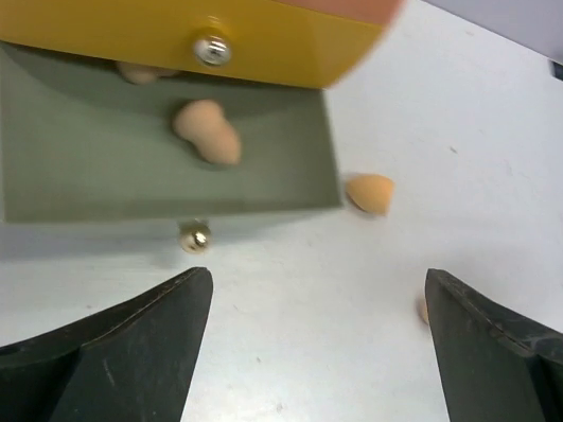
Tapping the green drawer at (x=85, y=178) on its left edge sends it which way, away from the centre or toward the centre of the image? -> Toward the centre
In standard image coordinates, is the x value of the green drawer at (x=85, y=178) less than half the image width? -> Yes
